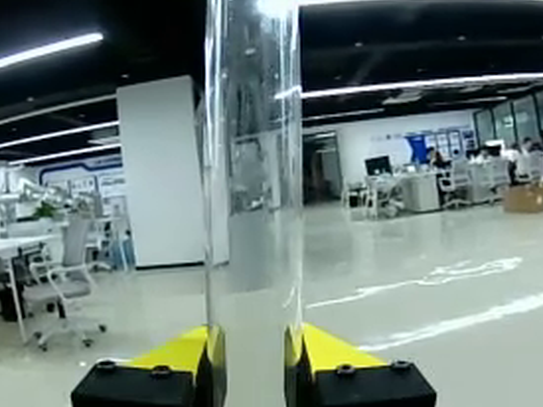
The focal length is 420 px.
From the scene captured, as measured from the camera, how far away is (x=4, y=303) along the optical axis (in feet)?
10.125

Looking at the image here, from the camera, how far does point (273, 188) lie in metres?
0.092

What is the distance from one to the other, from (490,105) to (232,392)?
6.739 m

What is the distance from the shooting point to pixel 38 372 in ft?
7.063

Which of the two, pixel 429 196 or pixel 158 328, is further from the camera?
pixel 429 196

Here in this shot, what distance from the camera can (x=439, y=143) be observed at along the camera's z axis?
5687 mm

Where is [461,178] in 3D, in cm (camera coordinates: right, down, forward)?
(281.2, -33.7, 575.2)

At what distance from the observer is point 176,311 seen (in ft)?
10.836

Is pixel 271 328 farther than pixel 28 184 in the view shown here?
No

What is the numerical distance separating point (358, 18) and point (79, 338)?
407.7 cm

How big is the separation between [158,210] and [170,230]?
0.908 ft

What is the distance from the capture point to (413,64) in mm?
5207

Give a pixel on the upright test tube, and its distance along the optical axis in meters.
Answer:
(255,172), 0.092 meters

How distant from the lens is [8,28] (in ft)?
9.242

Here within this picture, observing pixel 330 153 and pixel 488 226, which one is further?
pixel 330 153

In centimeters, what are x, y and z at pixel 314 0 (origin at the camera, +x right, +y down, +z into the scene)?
(39.6, -181.4, 343.2)

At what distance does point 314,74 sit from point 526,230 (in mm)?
3281

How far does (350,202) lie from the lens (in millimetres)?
5900
